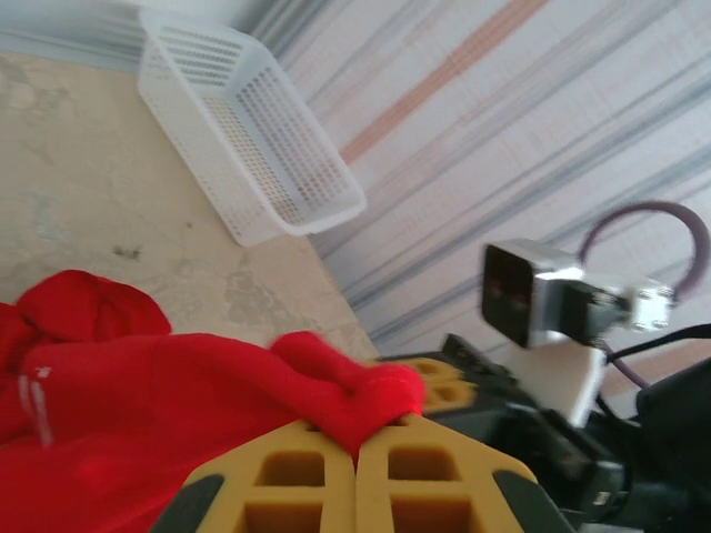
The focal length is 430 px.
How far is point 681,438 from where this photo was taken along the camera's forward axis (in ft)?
0.61

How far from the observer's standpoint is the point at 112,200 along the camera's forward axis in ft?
1.60

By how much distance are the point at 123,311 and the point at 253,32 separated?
0.58 m

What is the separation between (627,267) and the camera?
59.8cm

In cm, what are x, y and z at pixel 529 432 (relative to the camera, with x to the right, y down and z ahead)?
(7.4, 7.0, 17.8)

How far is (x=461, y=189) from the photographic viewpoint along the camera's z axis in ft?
2.22

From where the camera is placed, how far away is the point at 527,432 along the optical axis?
0.18 metres

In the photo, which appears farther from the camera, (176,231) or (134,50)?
(134,50)

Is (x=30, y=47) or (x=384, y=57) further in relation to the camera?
(x=384, y=57)

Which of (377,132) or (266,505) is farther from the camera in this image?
(377,132)

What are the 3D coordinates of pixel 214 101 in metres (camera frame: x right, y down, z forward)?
(-0.230, -0.274, 0.727)

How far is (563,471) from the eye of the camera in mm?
166

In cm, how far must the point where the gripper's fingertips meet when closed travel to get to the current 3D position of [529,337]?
11.7

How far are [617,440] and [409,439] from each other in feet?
0.61

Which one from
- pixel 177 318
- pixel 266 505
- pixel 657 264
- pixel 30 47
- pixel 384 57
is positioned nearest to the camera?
pixel 266 505

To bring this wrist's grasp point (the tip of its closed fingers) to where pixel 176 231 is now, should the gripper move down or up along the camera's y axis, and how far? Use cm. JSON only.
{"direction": "up", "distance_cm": 7.4}

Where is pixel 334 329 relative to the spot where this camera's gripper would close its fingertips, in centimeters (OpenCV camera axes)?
(-2.6, 6.7, 57.6)

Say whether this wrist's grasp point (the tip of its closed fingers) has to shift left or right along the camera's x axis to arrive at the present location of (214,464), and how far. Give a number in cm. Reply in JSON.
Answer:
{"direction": "left", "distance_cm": 2.2}

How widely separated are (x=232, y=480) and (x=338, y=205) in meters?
0.68

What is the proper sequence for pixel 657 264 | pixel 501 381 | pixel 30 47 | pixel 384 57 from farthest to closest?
1. pixel 384 57
2. pixel 657 264
3. pixel 30 47
4. pixel 501 381

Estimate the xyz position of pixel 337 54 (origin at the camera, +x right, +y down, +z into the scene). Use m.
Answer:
(-0.023, -0.348, 0.719)

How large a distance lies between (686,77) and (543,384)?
0.55 metres

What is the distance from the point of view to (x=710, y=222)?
548 mm

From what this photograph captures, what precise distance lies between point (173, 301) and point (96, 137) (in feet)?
0.73

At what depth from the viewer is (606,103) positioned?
1.868ft

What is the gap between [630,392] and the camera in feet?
2.07

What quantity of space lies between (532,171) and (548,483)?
1.768 feet
